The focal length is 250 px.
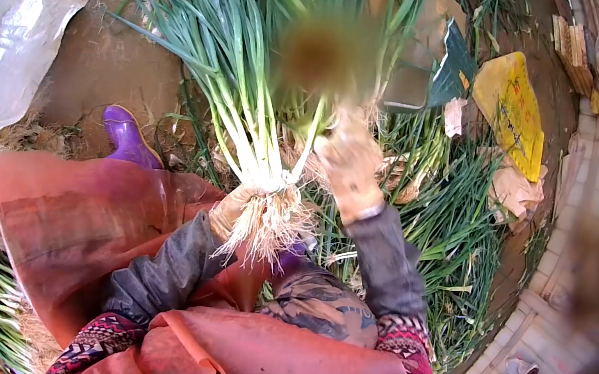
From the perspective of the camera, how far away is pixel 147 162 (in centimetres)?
51.0

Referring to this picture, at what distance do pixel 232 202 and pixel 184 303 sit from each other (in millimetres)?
174

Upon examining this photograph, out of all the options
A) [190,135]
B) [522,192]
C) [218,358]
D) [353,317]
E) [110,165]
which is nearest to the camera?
[218,358]

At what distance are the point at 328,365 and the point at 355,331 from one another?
6.8cm

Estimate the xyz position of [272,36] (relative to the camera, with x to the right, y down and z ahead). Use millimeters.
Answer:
(-62, -320, 468)

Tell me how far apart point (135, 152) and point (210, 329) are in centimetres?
44.3

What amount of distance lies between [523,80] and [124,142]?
155.0 centimetres

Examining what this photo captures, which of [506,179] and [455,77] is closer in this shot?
[455,77]

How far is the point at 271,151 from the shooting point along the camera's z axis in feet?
1.230

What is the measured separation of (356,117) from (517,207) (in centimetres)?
94.6

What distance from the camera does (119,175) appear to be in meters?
0.389

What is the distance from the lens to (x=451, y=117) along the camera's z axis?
1.688ft

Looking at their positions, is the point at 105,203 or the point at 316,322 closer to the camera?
the point at 316,322

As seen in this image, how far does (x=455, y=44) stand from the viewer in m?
0.491

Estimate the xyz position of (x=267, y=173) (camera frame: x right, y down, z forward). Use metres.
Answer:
(-0.046, -0.019, 0.362)

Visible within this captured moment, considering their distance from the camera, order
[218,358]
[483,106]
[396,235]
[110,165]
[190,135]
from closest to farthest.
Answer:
[218,358] < [396,235] < [110,165] < [190,135] < [483,106]

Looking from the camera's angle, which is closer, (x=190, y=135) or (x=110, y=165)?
(x=110, y=165)

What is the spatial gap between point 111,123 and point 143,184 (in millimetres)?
226

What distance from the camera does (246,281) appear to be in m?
0.454

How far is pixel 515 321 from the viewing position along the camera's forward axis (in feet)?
4.548

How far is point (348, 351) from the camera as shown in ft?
0.649

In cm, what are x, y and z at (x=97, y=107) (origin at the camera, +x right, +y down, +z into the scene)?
(-58.4, -21.8, 52.0)

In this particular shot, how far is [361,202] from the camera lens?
1.085 ft
